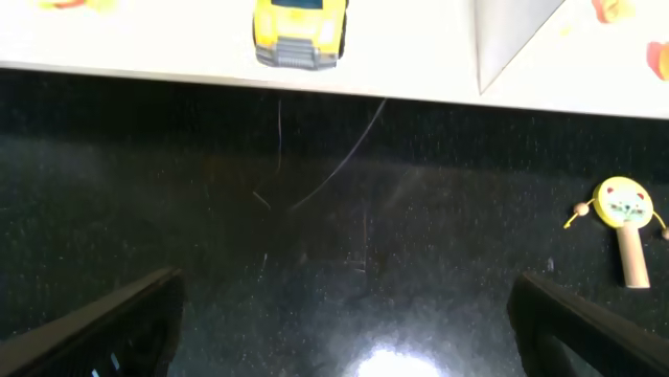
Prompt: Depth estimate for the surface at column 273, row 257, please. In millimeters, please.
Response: It's about 304 mm away.

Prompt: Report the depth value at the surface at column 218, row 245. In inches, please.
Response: Maybe 12.0 in.

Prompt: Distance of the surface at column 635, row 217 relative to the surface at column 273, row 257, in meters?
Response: About 0.334 m, straight-line.

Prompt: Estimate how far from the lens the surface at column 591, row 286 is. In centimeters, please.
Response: Depth: 30.4 cm.

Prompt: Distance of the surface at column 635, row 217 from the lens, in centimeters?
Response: Maybe 30.9 cm.

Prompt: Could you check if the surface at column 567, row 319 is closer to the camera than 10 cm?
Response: Yes.

